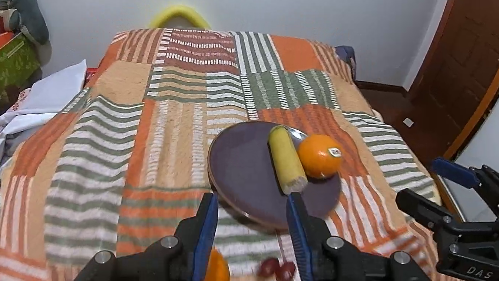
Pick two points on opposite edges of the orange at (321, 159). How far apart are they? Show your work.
True span ≈ 6.4 cm
Endpoints: (313, 134), (327, 177)
Span in the image = sqrt((327 - 313)^2 + (177 - 134)^2) = 45 px
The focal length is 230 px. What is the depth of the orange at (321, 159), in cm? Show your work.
Distance = focal length * true span / span in the image = 230 * 6.4 / 45 = 32.7 cm
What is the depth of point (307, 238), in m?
0.079
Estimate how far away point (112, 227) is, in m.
0.212
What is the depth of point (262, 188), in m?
0.297
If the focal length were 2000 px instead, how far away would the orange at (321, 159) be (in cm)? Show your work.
Distance = focal length * true span / span in the image = 2000 * 6.4 / 45 = 284.4 cm
